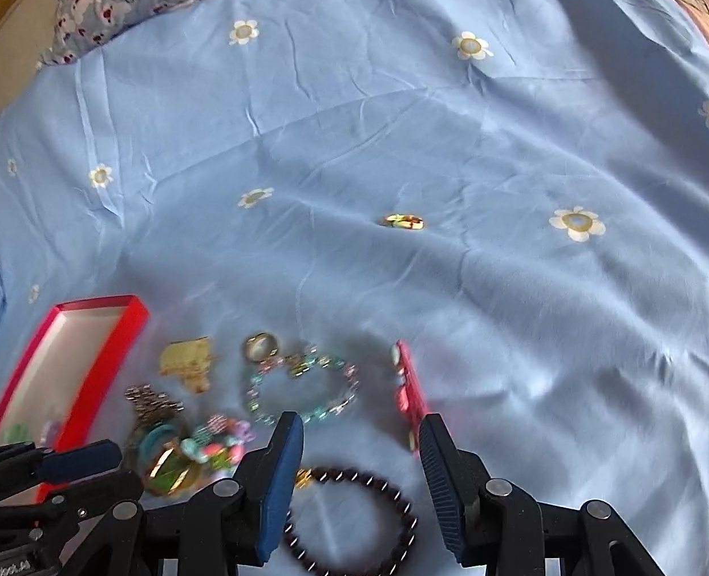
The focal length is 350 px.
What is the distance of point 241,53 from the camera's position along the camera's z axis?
16.50 inches

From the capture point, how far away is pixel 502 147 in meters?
0.328

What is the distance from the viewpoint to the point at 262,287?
10.39 inches

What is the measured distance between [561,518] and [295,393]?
160 millimetres

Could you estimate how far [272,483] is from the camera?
7.5 cm

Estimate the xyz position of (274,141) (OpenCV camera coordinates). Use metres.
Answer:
(-0.105, -0.196, 0.427)

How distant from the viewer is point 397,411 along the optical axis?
0.549ft

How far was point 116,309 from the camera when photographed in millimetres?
323

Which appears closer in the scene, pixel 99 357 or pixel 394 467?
pixel 394 467

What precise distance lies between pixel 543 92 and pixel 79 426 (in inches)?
23.09

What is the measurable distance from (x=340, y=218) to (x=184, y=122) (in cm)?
35.6

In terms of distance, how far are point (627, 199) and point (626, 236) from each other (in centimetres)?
7.5

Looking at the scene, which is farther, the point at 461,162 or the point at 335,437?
the point at 461,162

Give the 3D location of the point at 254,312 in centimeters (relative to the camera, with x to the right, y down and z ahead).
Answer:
(-7.4, 1.7, 25.3)

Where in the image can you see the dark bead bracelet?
[350,527]

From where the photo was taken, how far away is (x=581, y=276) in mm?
185

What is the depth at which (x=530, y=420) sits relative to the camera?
142 mm
